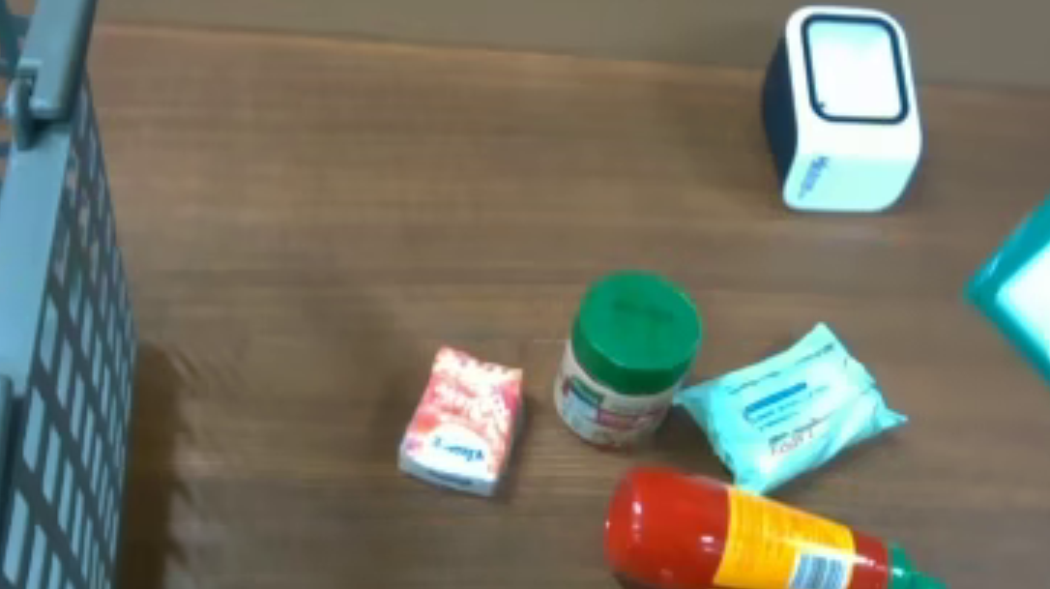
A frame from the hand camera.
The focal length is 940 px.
1. How wide is the pale green packet at pixel (x=793, y=407) where the fingers would close on it? No need to be exact.
7 cm
